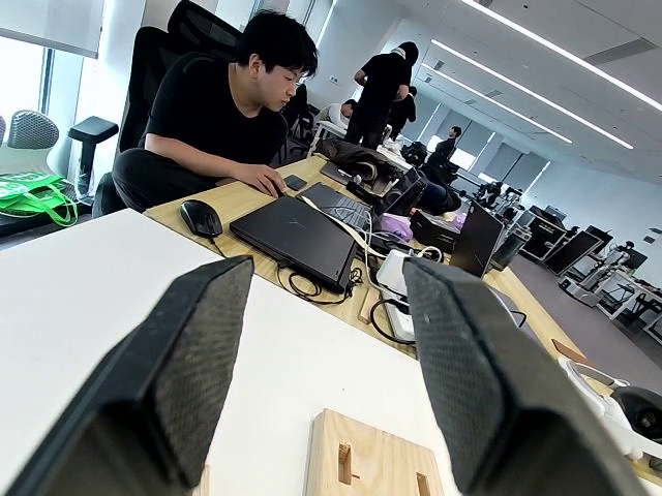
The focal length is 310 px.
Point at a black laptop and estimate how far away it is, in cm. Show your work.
Location: (286, 229)
Edges: (255, 211), (349, 265)
Span in pixels = √((349 - 255)² + (265 - 211)²) = 108 px
Real span ≈ 24.3 cm
Depth = focal length × real span / span in pixels = 310 × 24.3 / 108 = 69.8 cm
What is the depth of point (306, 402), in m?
0.359
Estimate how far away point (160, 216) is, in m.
0.552
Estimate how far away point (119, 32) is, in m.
1.185
